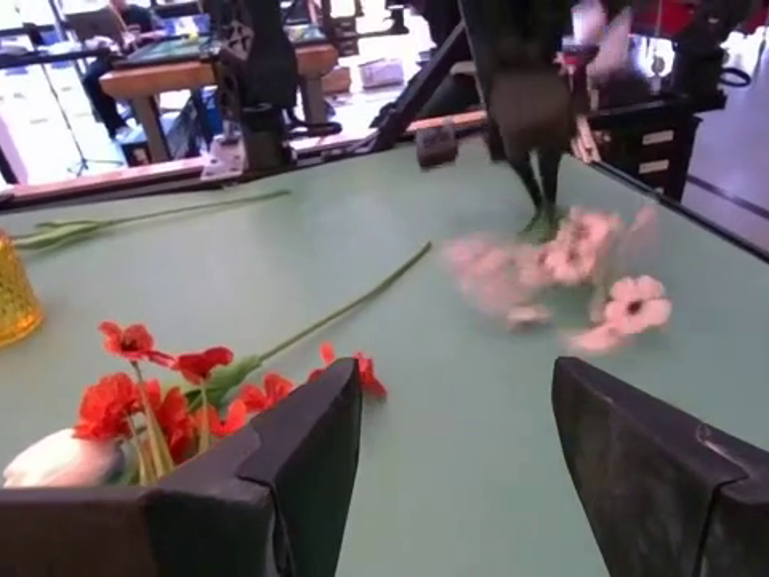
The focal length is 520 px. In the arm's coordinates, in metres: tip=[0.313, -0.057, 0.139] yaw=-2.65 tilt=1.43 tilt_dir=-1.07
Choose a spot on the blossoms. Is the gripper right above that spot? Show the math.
Blossoms: pixel (580, 273)
Where the gripper would land: below the picture
Offset right in the picture ≈ 0.100 m
Offset up in the picture ≈ 0.239 m
Picture right, in the arm's axes = (cos(yaw), sin(yaw)) = (cos(-2.65), sin(-2.65)) = (-0.882, -0.472)
Picture up, in the arm's axes = (-sin(yaw), cos(yaw)) = (0.472, -0.882)
Move = offset right · picture right + offset up · picture up = 0.100 · (-0.882, -0.472) + 0.239 · (0.472, -0.882) = (0.025, -0.258) m
Target = tip + move = (0.313, -0.057) + (0.025, -0.258) = (0.338, -0.315) m
Length of the move = √(0.025² + (-0.258)²) = 0.259 m
Lined up (within 0.02 m)? 0.259 ≥ 0.02, so no
